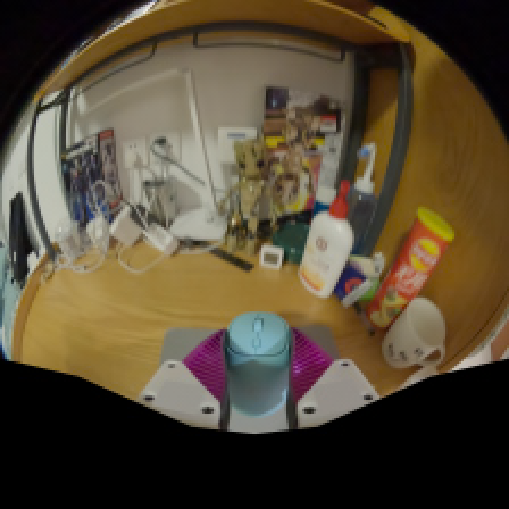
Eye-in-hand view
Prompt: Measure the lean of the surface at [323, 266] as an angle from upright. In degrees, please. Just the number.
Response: 0

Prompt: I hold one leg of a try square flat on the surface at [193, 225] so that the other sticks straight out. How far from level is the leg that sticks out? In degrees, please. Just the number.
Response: 87

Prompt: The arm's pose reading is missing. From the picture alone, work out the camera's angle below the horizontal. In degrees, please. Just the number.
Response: 39

